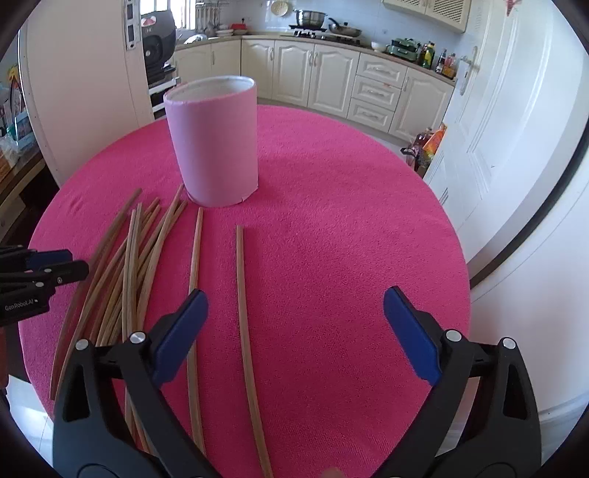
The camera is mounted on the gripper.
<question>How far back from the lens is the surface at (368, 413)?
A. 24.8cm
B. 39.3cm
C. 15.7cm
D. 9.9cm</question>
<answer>D</answer>
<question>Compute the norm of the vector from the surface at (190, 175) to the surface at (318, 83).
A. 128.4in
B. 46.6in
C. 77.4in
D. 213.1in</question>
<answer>C</answer>
